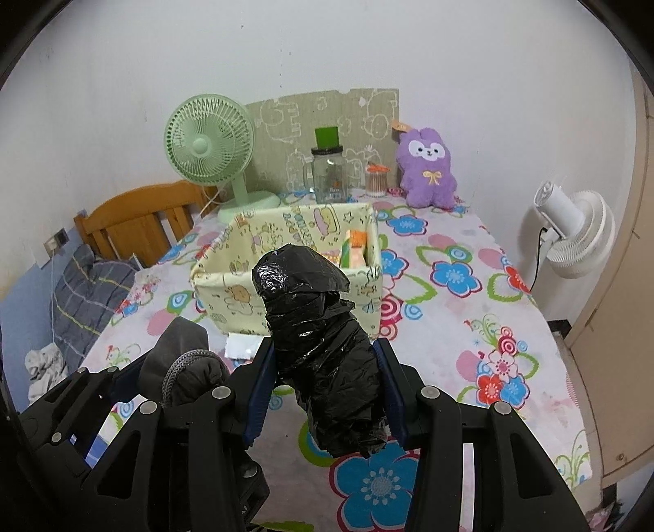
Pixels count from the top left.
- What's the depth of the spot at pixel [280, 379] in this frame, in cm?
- I'd say 10.8 cm.
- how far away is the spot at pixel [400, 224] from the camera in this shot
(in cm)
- Its depth is about 47.4 cm.
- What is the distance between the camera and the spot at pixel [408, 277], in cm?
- Estimated at 34.7 cm.
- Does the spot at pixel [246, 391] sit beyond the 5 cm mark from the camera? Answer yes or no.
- yes
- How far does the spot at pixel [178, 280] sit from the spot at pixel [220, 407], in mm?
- Best guess: 419 mm.
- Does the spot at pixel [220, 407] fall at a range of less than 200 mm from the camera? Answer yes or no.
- yes
